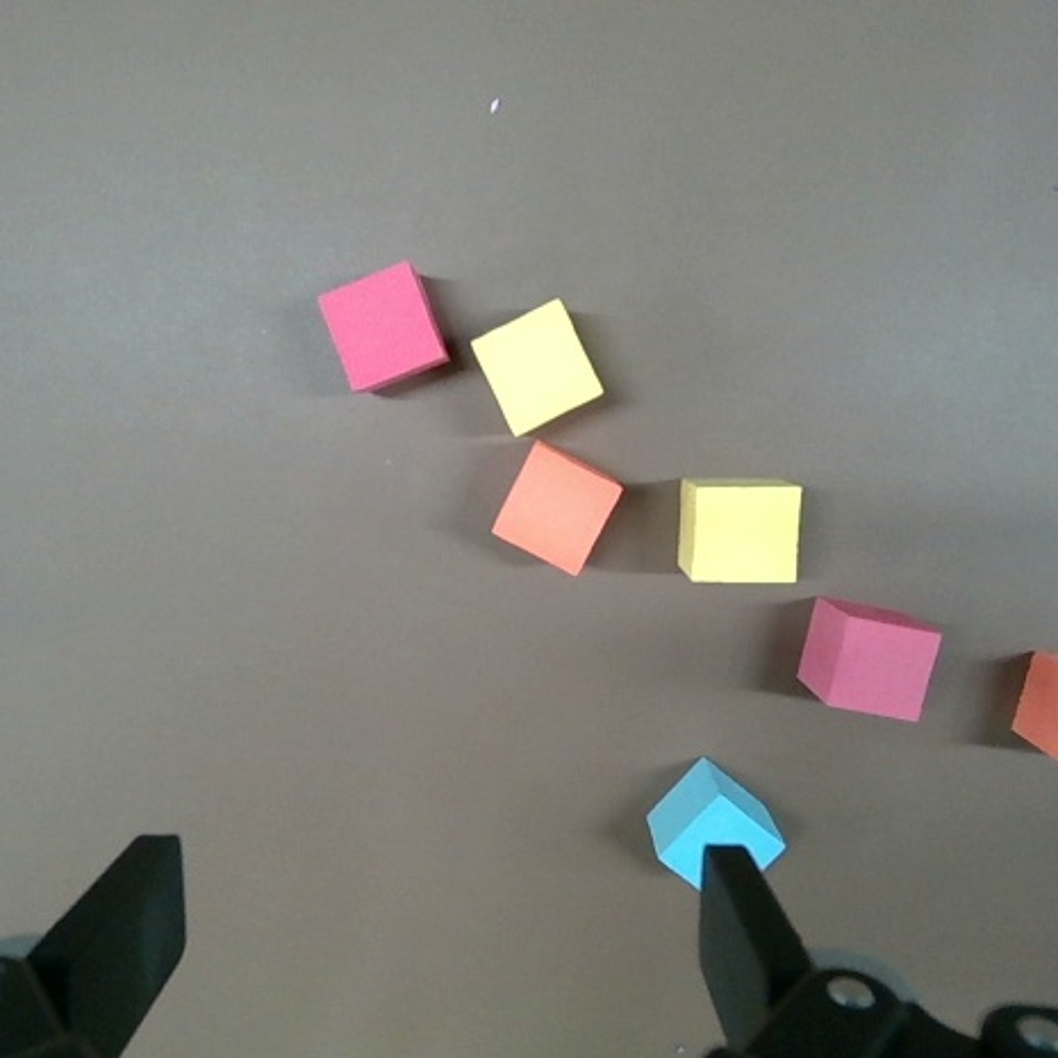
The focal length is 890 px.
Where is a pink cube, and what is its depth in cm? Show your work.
Location: (868, 660)
Edges: (807, 644), (928, 675)
Apparent span = sqrt((928 - 807)^2 + (675 - 644)^2) = 125 px
Actual span ≈ 7.6 cm
Distance = focal length * actual span / apparent span = 890 * 7.6 / 125 = 54.1 cm
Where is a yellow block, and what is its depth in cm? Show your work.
Location: (533, 362)
Edges: (514, 319), (560, 415)
Apparent span = sqrt((560 - 514)^2 + (415 - 319)^2) = 106 px
Actual span ≈ 6.3 cm
Distance = focal length * actual span / apparent span = 890 * 6.3 / 106 = 52.9 cm
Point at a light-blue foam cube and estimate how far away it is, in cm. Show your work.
Location: (706, 808)
Edges: (675, 870), (751, 794)
Apparent span = sqrt((751 - 675)^2 + (870 - 794)^2) = 107 px
Actual span ≈ 7.3 cm
Distance = focal length * actual span / apparent span = 890 * 7.3 / 107 = 60.7 cm
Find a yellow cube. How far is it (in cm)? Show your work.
Location: (736, 522)
Edges: (740, 481), (740, 581)
Apparent span = 581 - 481 = 100 px
Actual span ≈ 6.2 cm
Distance = focal length * actual span / apparent span = 890 * 6.2 / 100 = 55.2 cm
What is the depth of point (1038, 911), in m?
0.638
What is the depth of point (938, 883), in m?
0.638
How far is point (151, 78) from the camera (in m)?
0.562
